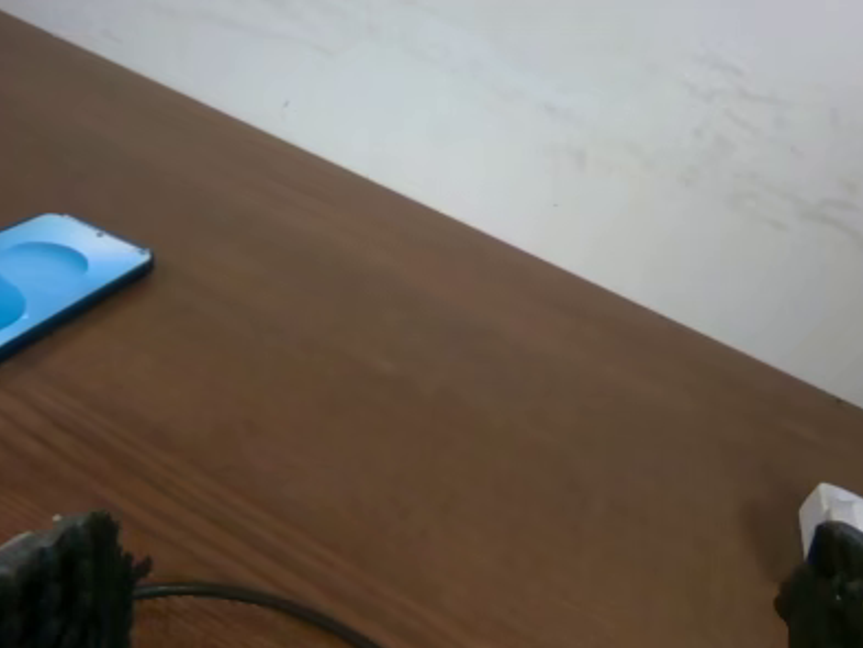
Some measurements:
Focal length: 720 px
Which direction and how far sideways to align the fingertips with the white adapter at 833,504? Right: 19.8cm
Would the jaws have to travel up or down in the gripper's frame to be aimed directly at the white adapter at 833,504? Down
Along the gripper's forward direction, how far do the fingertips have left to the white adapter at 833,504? 23.3cm
